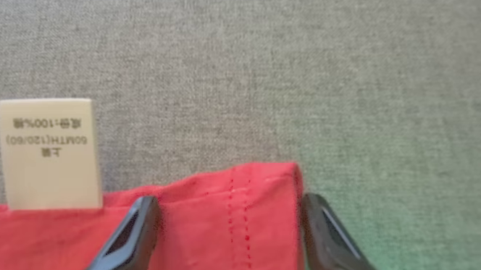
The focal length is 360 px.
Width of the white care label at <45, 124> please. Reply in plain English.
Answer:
For the white care label at <45, 124>, the width is 28 millimeters.
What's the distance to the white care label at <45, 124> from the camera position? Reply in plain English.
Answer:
The range from the camera to the white care label at <45, 124> is 102 millimeters.
